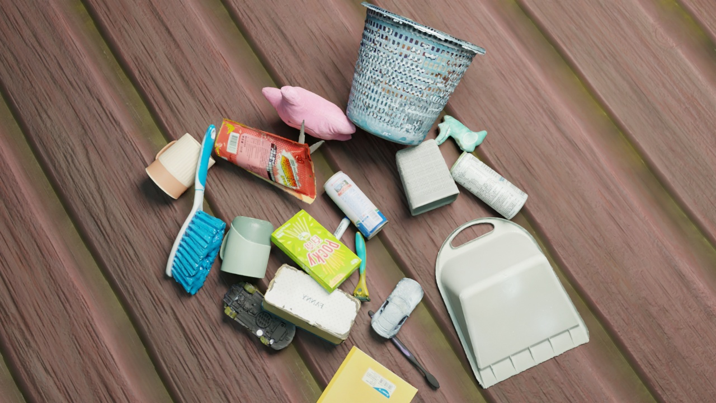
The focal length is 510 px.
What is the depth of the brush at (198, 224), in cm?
97.1
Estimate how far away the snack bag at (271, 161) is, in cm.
96.7
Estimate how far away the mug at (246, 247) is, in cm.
98.1
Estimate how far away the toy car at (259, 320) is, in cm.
97.3
